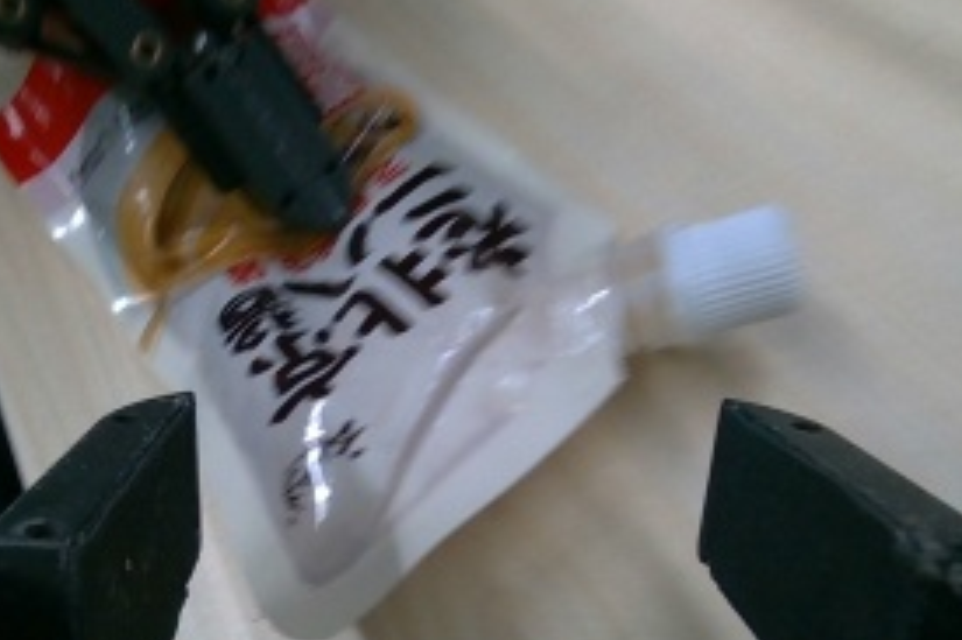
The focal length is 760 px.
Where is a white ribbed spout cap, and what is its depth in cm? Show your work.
Pixel: (729, 257)
Edges: (715, 222), (742, 324)
Span in pixels = sqrt((742 - 715)^2 + (324 - 222)^2) = 106 px
Physical span ≈ 1.8 cm
Distance from the camera = focal length * physical span / span in pixels = 760 * 1.8 / 106 = 12.9 cm
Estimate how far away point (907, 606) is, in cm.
6.4
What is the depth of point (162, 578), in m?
0.083
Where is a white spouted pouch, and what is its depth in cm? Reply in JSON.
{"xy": [397, 351], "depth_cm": 12.9}
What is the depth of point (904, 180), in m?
0.139
